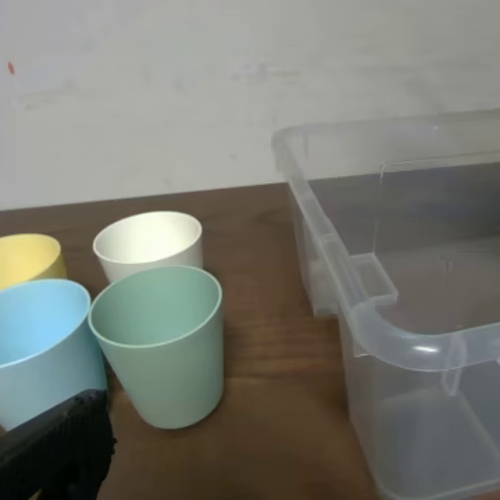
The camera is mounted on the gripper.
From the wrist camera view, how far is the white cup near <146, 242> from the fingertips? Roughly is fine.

About 305 millimetres

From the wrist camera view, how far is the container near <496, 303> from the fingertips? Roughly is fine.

About 326 millimetres

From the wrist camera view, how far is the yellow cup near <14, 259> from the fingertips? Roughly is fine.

About 333 millimetres

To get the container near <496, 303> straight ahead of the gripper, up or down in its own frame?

Down

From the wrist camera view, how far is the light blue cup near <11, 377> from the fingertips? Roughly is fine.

About 213 millimetres

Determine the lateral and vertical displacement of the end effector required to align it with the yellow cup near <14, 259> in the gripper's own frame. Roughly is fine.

Left: 228 millimetres; down: 81 millimetres

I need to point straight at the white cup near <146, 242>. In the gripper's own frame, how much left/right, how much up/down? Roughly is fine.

Left: 139 millimetres; down: 82 millimetres

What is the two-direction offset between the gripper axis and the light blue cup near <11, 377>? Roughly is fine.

Left: 159 millimetres; down: 89 millimetres

